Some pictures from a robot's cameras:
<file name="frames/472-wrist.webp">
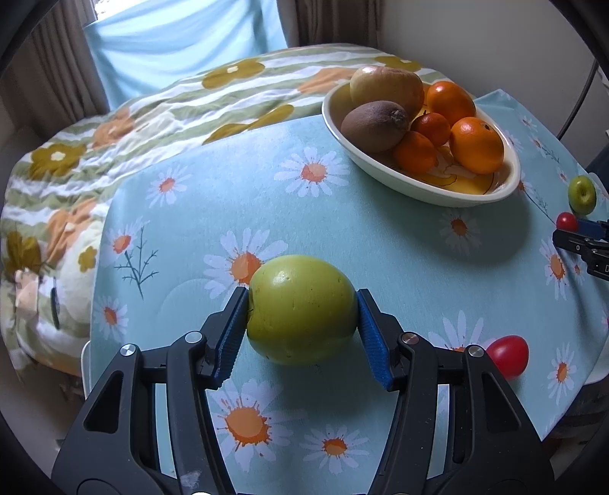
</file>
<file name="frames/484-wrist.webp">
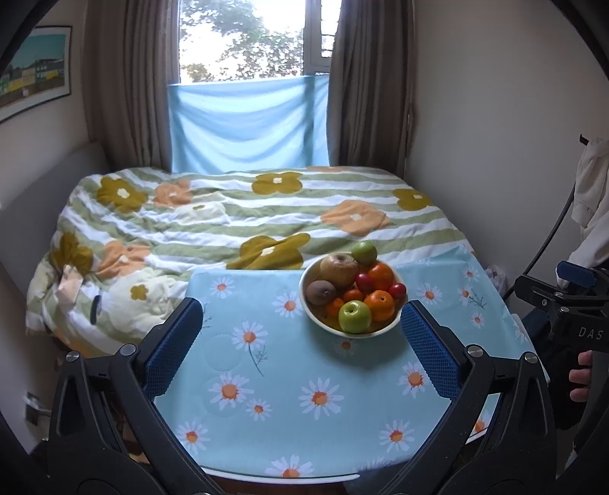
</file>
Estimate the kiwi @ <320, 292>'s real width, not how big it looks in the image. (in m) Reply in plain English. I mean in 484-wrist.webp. The kiwi @ <320, 292> is roughly 0.052 m across.
